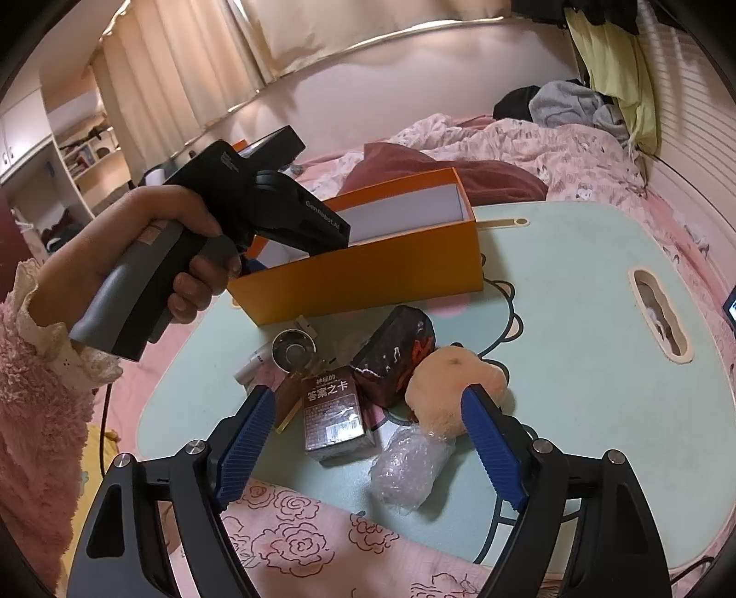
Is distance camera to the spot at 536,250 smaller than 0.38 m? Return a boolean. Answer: True
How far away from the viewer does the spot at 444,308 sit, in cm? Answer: 22.3
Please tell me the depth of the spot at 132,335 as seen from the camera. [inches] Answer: 4.1
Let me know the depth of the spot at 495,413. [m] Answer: 0.088
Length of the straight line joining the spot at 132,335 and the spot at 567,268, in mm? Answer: 311
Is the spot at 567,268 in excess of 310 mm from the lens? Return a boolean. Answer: False
